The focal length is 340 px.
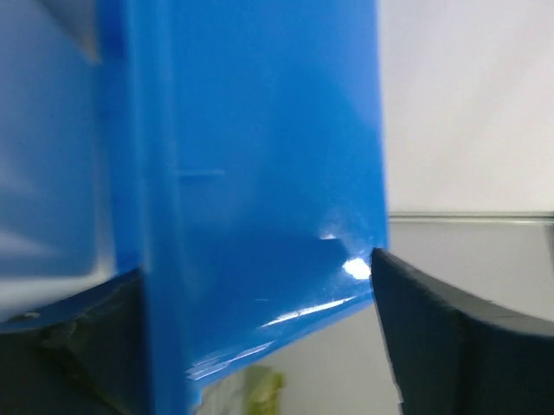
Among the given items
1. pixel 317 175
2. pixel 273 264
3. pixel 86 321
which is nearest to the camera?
pixel 86 321

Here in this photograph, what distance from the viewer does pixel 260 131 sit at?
0.13 meters

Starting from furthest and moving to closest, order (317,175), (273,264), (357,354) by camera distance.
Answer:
1. (357,354)
2. (317,175)
3. (273,264)

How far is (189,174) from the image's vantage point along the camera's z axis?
107 mm

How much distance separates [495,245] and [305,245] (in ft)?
3.33

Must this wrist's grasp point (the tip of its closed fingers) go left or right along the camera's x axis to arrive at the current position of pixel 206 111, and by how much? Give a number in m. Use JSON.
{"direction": "left", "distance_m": 0.024}

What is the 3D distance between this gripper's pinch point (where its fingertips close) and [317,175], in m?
0.04

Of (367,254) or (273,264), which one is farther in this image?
(367,254)

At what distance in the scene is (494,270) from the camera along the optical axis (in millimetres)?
937

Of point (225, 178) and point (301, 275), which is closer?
point (225, 178)

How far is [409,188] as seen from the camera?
886mm

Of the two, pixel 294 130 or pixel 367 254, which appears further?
pixel 367 254

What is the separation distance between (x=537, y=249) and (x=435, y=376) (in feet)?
3.57

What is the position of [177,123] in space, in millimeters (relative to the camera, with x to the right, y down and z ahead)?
(-31, -28, 106)

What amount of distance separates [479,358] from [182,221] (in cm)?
8.3

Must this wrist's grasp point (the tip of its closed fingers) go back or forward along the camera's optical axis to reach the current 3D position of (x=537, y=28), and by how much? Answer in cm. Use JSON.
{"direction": "forward", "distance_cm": 31.4}

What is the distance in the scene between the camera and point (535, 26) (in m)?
0.46

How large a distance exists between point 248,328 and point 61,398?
0.06m

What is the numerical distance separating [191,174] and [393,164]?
0.74m

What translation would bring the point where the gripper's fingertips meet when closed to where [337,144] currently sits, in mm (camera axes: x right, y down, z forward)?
(29, -50, 14)

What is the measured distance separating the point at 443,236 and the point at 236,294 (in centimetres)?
100.5

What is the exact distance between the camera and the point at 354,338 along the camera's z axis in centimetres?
96.9

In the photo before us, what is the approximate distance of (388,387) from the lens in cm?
92.0

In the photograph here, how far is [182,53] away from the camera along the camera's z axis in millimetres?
109

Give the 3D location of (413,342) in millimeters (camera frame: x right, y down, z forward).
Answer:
(40, 39, 99)

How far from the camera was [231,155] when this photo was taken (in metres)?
0.12

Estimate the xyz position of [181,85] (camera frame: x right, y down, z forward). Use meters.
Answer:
(-0.031, -0.040, 0.108)
